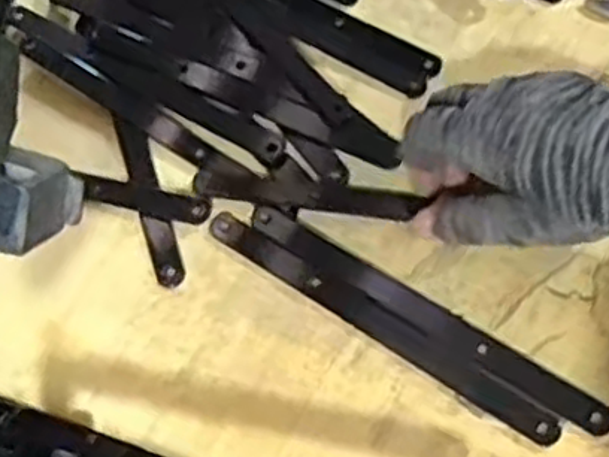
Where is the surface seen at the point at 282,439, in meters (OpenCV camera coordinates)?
(-0.010, 0.101, 0.438)

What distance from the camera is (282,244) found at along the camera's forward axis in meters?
0.49

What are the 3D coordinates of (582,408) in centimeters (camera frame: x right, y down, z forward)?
(13.1, 8.5, 43.8)

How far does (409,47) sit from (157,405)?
0.843ft

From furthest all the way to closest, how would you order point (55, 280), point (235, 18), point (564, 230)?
1. point (235, 18)
2. point (55, 280)
3. point (564, 230)

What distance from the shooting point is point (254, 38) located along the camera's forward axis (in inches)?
21.35

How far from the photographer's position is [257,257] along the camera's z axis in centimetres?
48.5

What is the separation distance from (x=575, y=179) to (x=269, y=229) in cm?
16.0

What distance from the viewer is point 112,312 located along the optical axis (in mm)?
476

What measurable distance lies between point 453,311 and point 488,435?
0.07 m

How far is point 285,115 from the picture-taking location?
519 mm

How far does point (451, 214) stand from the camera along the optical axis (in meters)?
0.46

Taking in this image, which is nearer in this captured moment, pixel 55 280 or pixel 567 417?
pixel 567 417

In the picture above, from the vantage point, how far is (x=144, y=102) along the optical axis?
53.2 cm

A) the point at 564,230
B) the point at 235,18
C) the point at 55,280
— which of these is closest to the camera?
the point at 564,230

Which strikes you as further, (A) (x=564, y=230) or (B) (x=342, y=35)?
(B) (x=342, y=35)

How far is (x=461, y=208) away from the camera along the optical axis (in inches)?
17.86

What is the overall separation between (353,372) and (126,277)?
13.1cm

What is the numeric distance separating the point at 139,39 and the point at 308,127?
0.403 ft

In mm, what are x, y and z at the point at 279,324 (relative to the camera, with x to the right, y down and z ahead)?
(-13, 49, 468)

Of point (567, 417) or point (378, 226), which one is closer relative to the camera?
point (567, 417)

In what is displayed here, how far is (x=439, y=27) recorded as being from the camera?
55.4cm

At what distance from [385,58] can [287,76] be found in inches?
2.42
